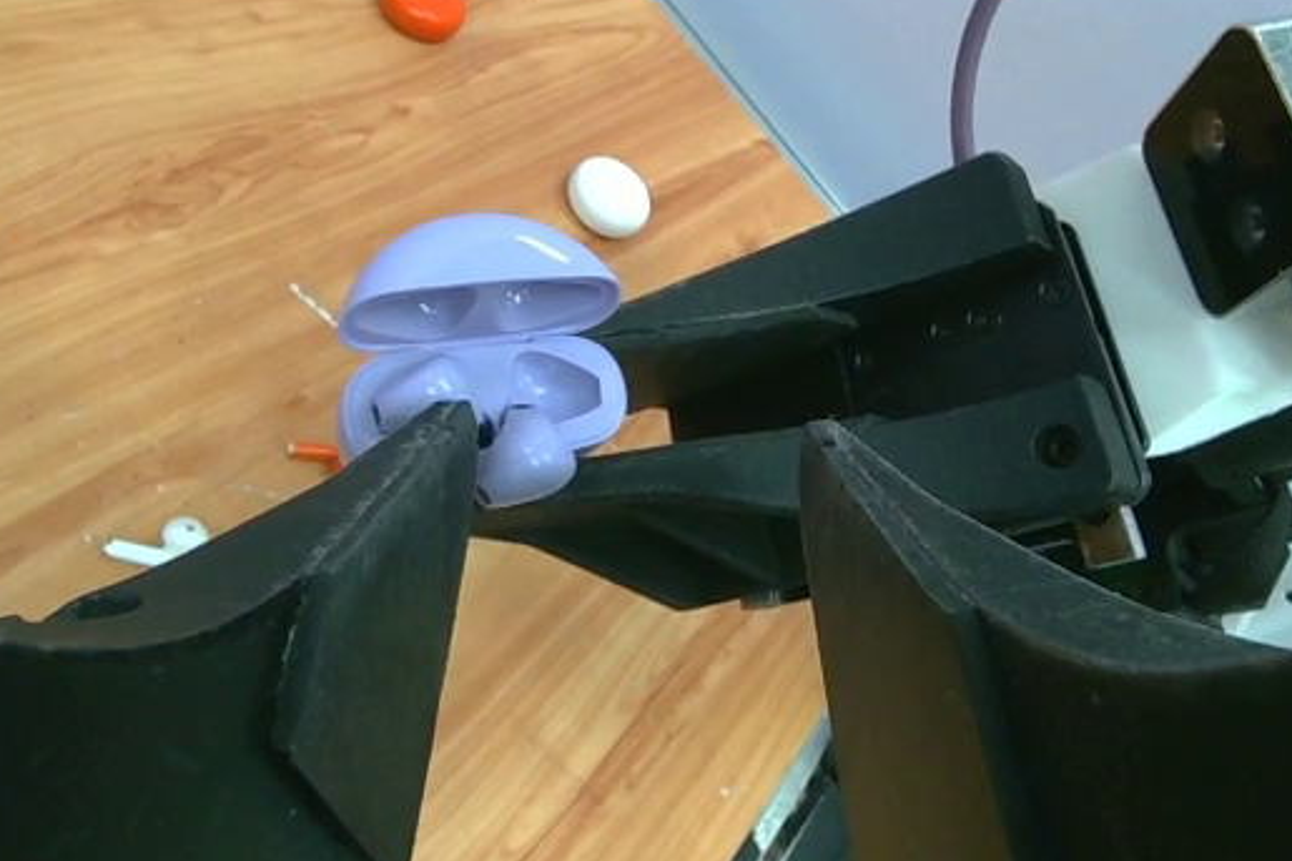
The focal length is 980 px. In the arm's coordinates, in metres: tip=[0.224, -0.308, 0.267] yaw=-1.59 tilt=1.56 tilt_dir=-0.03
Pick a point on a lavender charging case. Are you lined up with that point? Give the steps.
Lavender charging case: pixel (495, 292)
Going straight down, the gripper lands at: (568, 487)
Offset right in the image ≈ -0.023 m
Offset up in the image ≈ 0.021 m
Image right, in the arm's axes = (cos(yaw), sin(yaw)) = (cos(-1.59), sin(-1.59)) = (-0.019, -1.000)
Image up, in the arm's axes = (-sin(yaw), cos(yaw)) = (1.000, -0.019)
Move = offset right × image right + offset up × image up = -0.023 × (-0.019, -1.000) + 0.021 × (1.000, -0.019) = (0.021, 0.023) m
Target = tip + move = (0.224, -0.308) + (0.021, 0.023) = (0.245, -0.285) m
Length of the move = √(0.021² + 0.023²) = 0.031 m
Lined up (within 0.02 m)? 0.031 ≥ 0.02, so no
